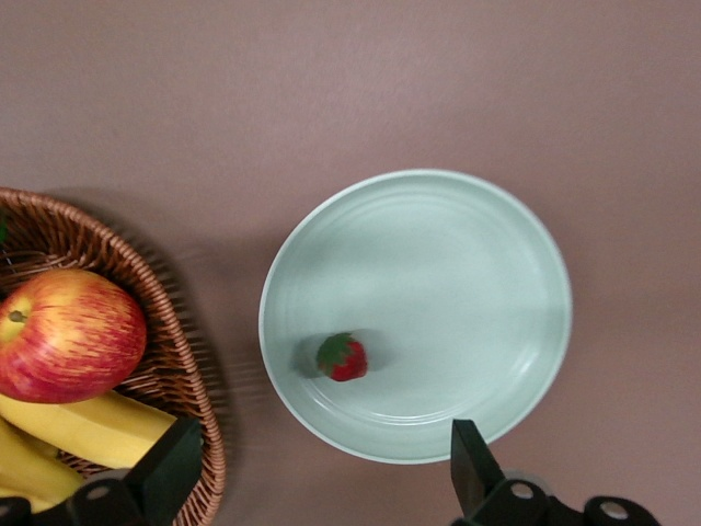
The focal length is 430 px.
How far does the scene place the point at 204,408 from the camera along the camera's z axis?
26.6cm

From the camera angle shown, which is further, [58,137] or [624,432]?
[624,432]

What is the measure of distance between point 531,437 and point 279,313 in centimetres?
21.2

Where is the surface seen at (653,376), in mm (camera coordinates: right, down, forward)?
(221, 80, 310)

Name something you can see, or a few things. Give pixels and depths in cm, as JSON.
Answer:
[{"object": "red apple", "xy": [68, 334], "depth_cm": 21.1}]

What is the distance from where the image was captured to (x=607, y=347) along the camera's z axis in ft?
1.00

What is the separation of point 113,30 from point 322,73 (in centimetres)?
12.5

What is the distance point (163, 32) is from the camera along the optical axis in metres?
0.25

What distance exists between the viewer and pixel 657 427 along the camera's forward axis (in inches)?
12.61

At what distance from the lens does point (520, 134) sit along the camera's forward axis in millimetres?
268

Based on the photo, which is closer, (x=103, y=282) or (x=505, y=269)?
(x=103, y=282)

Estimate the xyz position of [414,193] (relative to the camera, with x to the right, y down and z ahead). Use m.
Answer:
(0.038, -0.046, 0.264)

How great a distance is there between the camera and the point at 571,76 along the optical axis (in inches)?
10.27

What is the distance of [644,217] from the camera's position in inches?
11.12

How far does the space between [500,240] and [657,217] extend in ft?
0.36

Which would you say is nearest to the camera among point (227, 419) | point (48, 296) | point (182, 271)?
point (48, 296)

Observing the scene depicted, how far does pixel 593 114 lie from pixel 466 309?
148 millimetres

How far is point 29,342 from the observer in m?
0.21
